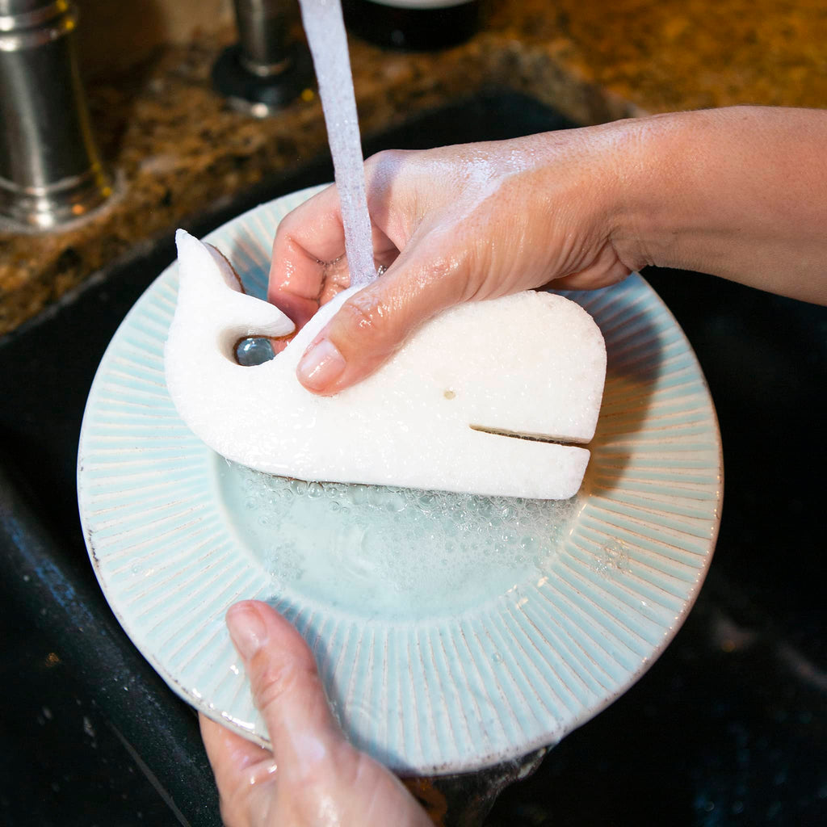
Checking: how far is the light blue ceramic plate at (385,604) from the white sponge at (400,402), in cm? 6.8 centimetres
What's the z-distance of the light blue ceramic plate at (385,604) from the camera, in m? 0.382 metres
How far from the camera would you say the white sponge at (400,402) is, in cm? 38.0 centimetres
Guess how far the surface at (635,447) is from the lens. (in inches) 16.1 inches
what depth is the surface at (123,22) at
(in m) 0.556 metres
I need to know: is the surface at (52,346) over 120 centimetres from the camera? No
